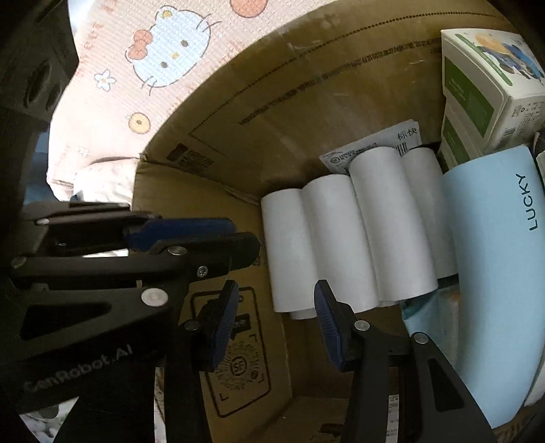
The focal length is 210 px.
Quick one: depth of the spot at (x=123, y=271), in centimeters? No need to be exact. Relative to the camera, the spot at (x=123, y=271) sits at a depth of 6 centimeters.
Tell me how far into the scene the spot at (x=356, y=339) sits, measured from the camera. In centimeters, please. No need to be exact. From the viewpoint of this photo, the spot at (x=356, y=339) is 7 centimeters away.
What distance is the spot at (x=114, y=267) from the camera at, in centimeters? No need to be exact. The spot at (x=114, y=267) appears at a camera distance of 6 centimeters.
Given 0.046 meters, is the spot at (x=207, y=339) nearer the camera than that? no
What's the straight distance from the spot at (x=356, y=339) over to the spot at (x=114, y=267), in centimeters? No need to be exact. Measured point to point, the spot at (x=356, y=339) and the spot at (x=114, y=267) are 10 centimeters apart.
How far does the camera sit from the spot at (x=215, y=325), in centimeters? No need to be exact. The camera sees the spot at (x=215, y=325) at a depth of 8 centimeters.
